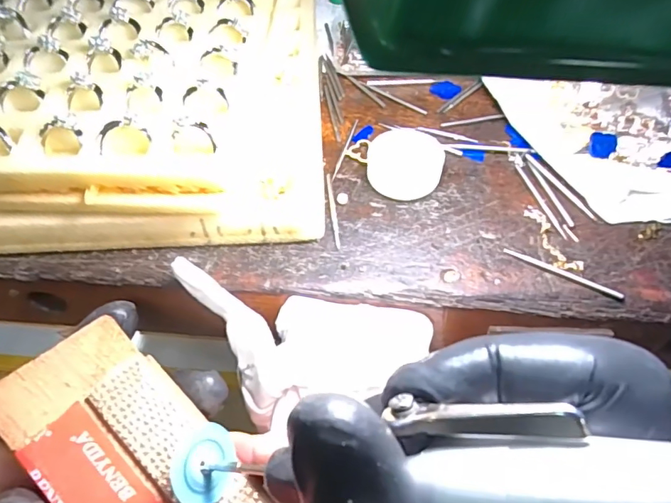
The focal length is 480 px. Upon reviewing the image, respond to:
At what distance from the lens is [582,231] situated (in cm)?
19.5

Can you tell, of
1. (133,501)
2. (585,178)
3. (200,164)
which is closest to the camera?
(133,501)

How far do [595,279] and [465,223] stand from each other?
2.07 inches

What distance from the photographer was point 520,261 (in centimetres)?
18.8

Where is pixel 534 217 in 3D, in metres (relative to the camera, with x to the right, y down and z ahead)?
(0.083, -0.014, 0.201)

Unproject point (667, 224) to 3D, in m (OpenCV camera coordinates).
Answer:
(0.134, -0.011, 0.195)

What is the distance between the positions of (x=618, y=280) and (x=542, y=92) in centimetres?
10.6

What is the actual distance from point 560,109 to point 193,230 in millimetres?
179

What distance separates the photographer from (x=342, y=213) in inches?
8.09

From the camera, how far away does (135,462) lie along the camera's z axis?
0.474ft

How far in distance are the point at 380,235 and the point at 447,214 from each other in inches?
1.20

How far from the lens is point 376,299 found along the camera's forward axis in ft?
0.599

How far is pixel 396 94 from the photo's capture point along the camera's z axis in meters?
0.254

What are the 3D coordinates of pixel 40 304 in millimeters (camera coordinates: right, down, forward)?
(-130, 23, 212)

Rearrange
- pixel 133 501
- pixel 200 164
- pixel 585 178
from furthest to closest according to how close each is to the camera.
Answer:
1. pixel 585 178
2. pixel 200 164
3. pixel 133 501

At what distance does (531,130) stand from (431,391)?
170 mm

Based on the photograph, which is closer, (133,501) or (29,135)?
(133,501)

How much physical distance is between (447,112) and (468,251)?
8.6 centimetres

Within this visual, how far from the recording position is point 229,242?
0.640 ft

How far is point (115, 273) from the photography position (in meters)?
0.191

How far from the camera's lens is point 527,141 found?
0.730 ft

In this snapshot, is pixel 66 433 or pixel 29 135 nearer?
pixel 66 433

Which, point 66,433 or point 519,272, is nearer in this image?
point 66,433
